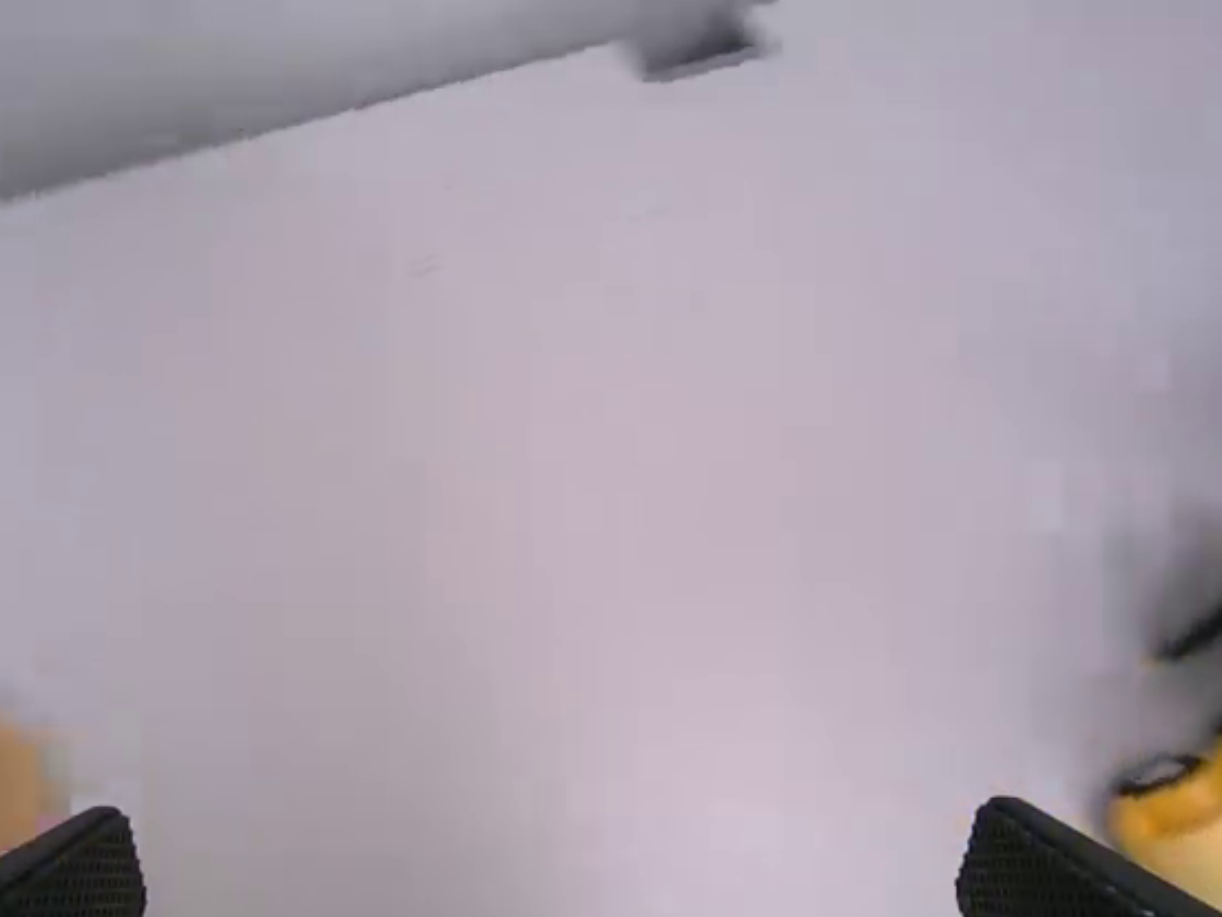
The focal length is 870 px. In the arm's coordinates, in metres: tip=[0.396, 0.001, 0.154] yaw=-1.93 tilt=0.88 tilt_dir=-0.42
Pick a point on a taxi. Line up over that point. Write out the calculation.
Taxi: pixel (1178, 827)
Spot straight below the gripper: (513, 900)
Offset right in the image ≈ 0.208 m
Offset up in the image ≈ 0.020 m
Image right, in the arm's axes = (cos(yaw), sin(yaw)) = (cos(-1.93), sin(-1.93)) = (-0.352, -0.936)
Image up, in the arm's axes = (-sin(yaw), cos(yaw)) = (0.936, -0.352)
Move = offset right * image right + offset up * image up = 0.208 * (-0.352, -0.936) + 0.020 * (0.936, -0.352) = (-0.054, -0.202) m
New position = tip + move = (0.396, 0.001) + (-0.054, -0.202) = (0.342, -0.201) m
Length of the move = sqrt((-0.054)^2 + (-0.202)^2) = 0.209 m
Lined up before the move (within 0.02 m)? 0.209 >= 0.02, so no
